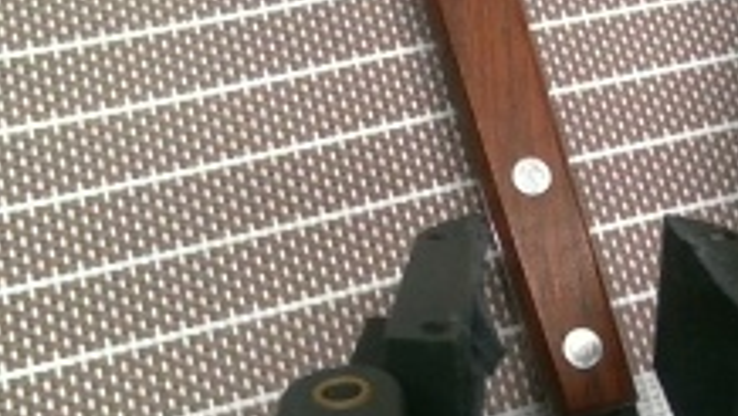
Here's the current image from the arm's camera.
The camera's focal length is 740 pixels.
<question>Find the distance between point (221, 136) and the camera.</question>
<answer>127 millimetres.</answer>
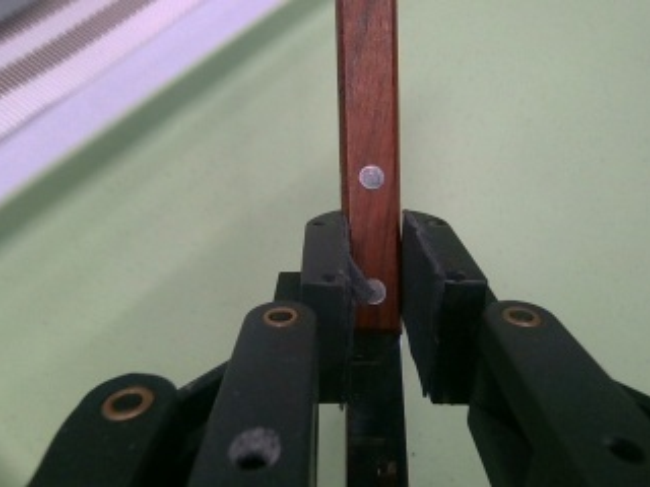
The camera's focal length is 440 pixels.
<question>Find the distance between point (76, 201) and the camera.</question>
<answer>150 millimetres.</answer>
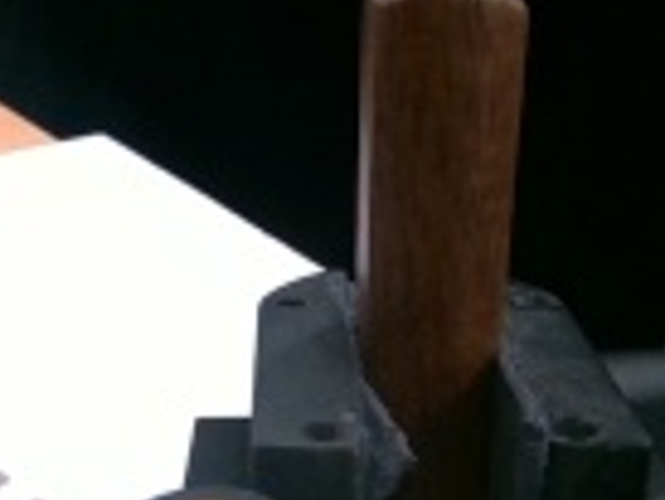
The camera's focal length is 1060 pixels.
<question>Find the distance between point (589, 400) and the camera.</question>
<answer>85 millimetres.</answer>
